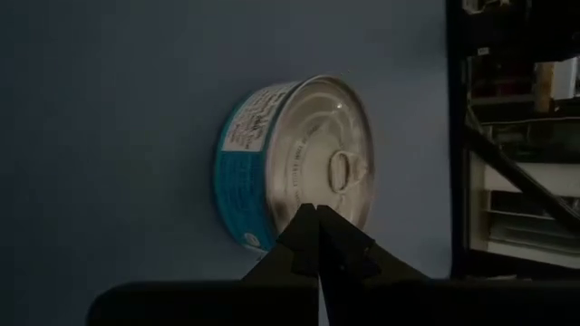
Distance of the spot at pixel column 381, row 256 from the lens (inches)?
approximately 2.6 inches

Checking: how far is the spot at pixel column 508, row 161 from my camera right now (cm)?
approximately 41.9 centimeters

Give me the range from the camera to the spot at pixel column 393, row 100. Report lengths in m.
approximately 0.275 meters

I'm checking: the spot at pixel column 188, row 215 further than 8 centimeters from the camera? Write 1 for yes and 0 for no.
1

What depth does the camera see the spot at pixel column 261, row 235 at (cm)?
approximately 11.5 centimeters

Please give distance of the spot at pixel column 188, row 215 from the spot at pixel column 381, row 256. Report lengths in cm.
approximately 8.2 centimeters

